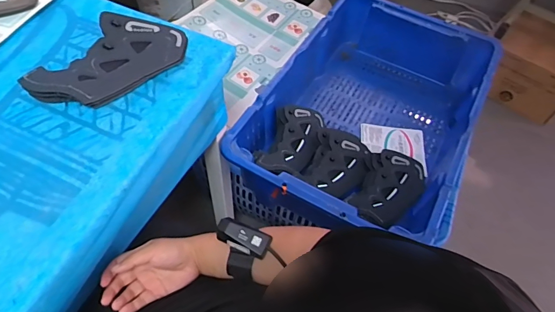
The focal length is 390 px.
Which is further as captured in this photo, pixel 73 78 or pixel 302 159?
pixel 302 159

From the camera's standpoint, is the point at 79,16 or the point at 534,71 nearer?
the point at 79,16

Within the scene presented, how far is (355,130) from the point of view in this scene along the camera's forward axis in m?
1.054

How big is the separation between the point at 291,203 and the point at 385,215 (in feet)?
0.680

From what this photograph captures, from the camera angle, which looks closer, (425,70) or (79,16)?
(79,16)

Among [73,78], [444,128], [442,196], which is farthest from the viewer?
[444,128]

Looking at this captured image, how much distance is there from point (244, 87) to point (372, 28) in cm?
43.4

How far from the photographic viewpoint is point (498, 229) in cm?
147.2

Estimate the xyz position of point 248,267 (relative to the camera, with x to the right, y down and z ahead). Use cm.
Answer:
(-4.0, 15.3, 53.7)

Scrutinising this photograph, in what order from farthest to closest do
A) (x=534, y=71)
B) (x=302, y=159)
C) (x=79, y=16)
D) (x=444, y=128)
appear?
(x=534, y=71) > (x=444, y=128) > (x=302, y=159) > (x=79, y=16)

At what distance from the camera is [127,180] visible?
481 mm

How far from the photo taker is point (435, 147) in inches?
41.72

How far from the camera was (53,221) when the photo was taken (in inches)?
17.48

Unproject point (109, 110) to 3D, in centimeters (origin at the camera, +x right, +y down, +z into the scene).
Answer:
(-23.0, -6.2, 53.8)

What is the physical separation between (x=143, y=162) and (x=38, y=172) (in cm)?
12.2

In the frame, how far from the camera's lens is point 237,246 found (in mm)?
523

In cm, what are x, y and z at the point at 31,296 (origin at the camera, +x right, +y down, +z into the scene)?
(-24.8, 14.2, 39.5)

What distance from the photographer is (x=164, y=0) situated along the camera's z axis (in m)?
1.466

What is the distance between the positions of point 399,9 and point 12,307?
3.629 ft

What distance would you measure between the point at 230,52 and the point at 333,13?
55.5 cm

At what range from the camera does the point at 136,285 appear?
0.552 meters

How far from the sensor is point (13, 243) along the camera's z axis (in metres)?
0.426

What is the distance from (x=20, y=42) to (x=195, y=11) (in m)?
0.702
